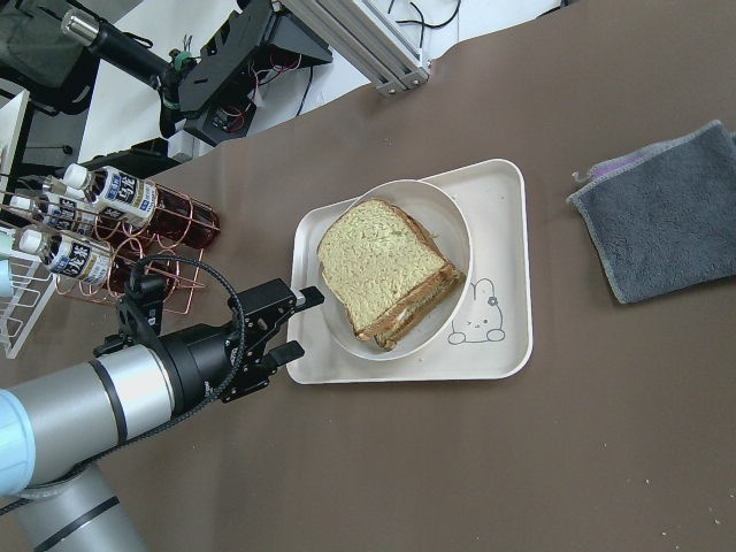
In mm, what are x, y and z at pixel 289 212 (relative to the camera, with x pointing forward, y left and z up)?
(730, 110, 85)

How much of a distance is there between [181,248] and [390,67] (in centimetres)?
44.8

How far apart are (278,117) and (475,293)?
0.61 meters

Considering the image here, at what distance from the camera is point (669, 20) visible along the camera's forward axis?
1.571ft

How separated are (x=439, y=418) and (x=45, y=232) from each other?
60.0 centimetres

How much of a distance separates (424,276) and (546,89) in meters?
0.23

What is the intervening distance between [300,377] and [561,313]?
1.019 ft

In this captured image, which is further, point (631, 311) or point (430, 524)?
point (430, 524)

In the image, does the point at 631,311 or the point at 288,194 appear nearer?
the point at 631,311

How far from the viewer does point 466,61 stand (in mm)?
607

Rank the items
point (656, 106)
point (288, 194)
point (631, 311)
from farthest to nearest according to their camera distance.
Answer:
point (288, 194)
point (656, 106)
point (631, 311)

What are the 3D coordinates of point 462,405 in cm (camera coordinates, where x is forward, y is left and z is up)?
(50.9, -8.9, -12.5)

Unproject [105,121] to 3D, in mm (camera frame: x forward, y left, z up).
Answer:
(1515, 753, 437)

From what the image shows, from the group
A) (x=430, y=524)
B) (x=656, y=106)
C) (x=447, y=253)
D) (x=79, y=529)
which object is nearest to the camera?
(x=79, y=529)

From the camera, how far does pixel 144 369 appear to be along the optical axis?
424mm

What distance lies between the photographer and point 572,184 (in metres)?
0.50

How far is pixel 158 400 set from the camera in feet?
1.39

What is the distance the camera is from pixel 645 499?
401mm

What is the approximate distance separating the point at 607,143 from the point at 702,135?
2.98 inches

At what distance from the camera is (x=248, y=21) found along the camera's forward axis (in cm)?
87.5

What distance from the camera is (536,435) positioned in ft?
1.51

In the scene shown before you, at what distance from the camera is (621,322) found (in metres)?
0.44
